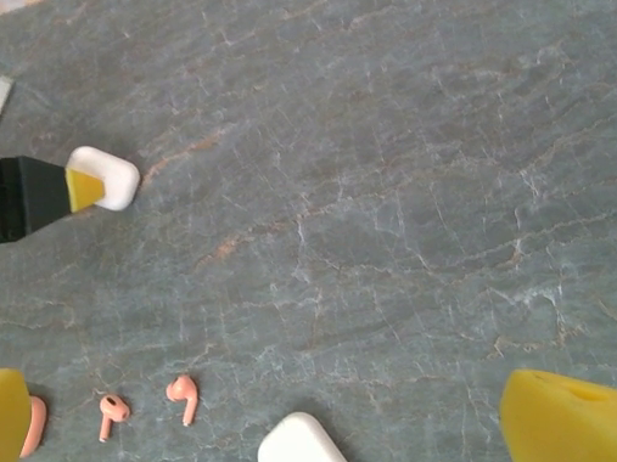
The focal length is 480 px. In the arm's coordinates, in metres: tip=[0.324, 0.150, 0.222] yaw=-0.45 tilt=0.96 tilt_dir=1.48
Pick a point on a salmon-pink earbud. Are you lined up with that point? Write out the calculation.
Salmon-pink earbud: pixel (183, 389)
Spot straight below the gripper: (434, 411)
Offset right in the picture ≈ -0.161 m
Offset up in the picture ≈ 0.017 m
Picture right, in the arm's axes = (cos(yaw), sin(yaw)) = (cos(-0.45), sin(-0.45)) = (0.900, -0.435)
Picture up, in the arm's axes = (-sin(yaw), cos(yaw)) = (0.435, 0.900)
Move = offset right × picture right + offset up × picture up = -0.161 × (0.900, -0.435) + 0.017 × (0.435, 0.900) = (-0.138, 0.085) m
Goal = tip + move = (0.324, 0.150) + (-0.138, 0.085) = (0.186, 0.235) m
Distance to move = √((-0.138)² + 0.085²) = 0.162 m
Lined up (within 0.02 m)? 0.162 ≥ 0.02, so no
